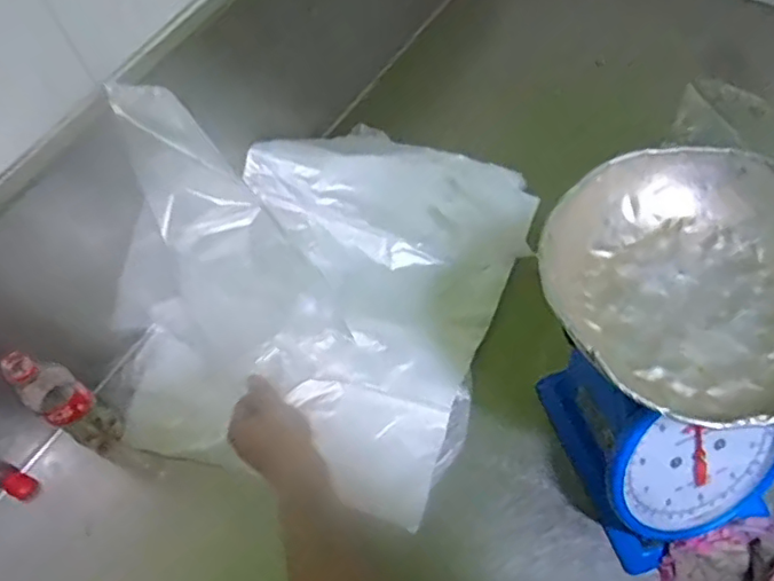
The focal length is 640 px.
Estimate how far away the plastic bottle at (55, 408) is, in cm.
71.5
